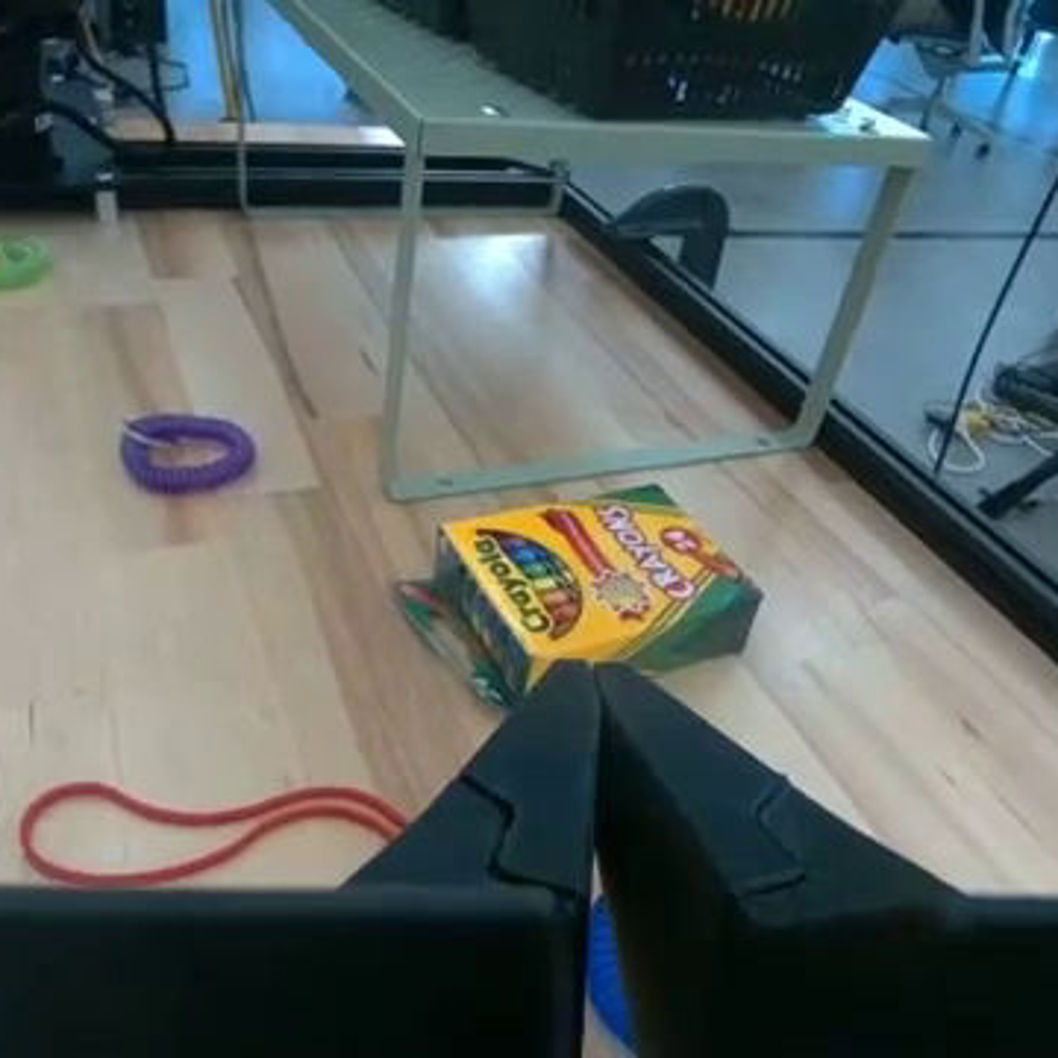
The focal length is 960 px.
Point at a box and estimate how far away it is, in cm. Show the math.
Location: (598, 577)
Edge pixels: (456, 614), (733, 564)
Span in the image = √((733 - 456)² + (614 - 564)²) = 281 px
Physical span ≈ 10.3 cm
Distance = focal length × physical span / span in the image = 960 × 10.3 / 281 = 35.2 cm
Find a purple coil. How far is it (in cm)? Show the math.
Location: (160, 430)
Edge pixels: (121, 454), (254, 454)
Span in the image = 254 - 121 = 133 px
Physical span ≈ 5.2 cm
Distance = focal length × physical span / span in the image = 960 × 5.2 / 133 = 37.5 cm
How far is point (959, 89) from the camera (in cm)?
506.7
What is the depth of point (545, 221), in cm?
68.3
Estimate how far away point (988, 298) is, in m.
3.156
